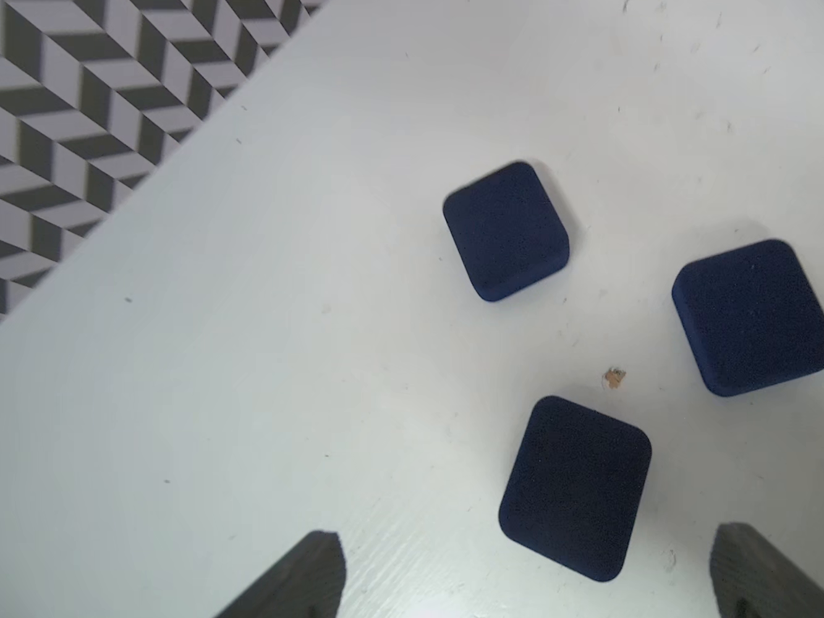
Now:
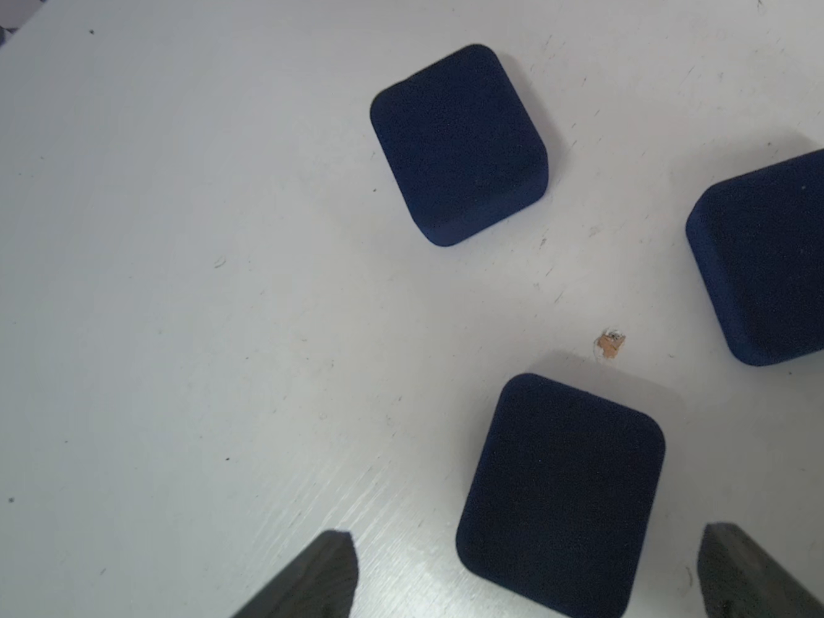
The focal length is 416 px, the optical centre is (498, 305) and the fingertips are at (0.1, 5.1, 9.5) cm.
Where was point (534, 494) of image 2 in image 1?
[555, 484]
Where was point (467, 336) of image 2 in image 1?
[507, 369]
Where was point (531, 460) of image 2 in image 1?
[554, 459]
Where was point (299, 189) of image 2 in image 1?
[385, 258]
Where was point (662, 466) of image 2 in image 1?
[649, 466]
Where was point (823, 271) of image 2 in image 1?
[768, 327]
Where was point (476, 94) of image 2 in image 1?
[518, 196]
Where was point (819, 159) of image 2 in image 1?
[764, 247]
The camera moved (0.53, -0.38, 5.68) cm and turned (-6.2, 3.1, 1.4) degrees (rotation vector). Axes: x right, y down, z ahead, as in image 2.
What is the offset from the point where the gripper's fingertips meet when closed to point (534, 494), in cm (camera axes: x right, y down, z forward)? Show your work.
Match in image 1: (555, 484)
Lens distortion: small
Without the rotation = (555, 484) rotated by (6.2, -3.1, -1.4) degrees = (534, 431)
Disparity in y = 431 - 494 = -63 px
Pixels from centre = 431 - 305 = 126 px
Depth = (focal length · move down - pixels from centre · move ahead) / disparity = (416 · (-0.38) - 126 · 5.68) / (-63) = (-158.08 - 715.68) / (-63) = -873.76 / (-63) = 13.9 cm
Right of the camera ≈ 1.2 cm
Down from the camera ≈ 5.9 cm
From the fingertips = (right, down, depth) - fingertips = (1.2, 5.9, 13.9) - (0.1, 5.1, 9.5) = (1.1, 0.8, 4.4) cm
Is that point where the fingertips would close? no
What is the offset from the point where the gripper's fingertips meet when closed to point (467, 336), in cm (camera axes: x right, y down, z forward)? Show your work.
Match in image 1: (507, 369)
Lens distortion: small
Without the rotation = (507, 369) rotated by (6.2, -3.1, -1.4) degrees = (485, 324)
Disparity in x = 485 - 467 = 18 px
Pixels from centre = 485 - 498 = -13 px
Depth = (focal length · move right - pixels from centre · move ahead) / disparity = (416 · 0.53 - (-13) · 5.68) / 18 = (220.48 - (-73.84)) / 18 = 294.32 / 18 = 16.4 cm
Right of the camera = (x - centre x) · depth / focal length = (467 - 498) · 16.4 / 416 = -1.2 cm
Down from the camera = (y - centre y) · depth / focal length = (336 - 305) · 16.4 / 416 = 1.2 cm
From the fingertips = (right, down, depth) - fingertips = (-1.2, 1.2, 16.4) - (0.1, 5.1, 9.5) = (-1.3, -3.9, 6.9) cm
Is that point where the fingertips would close? no
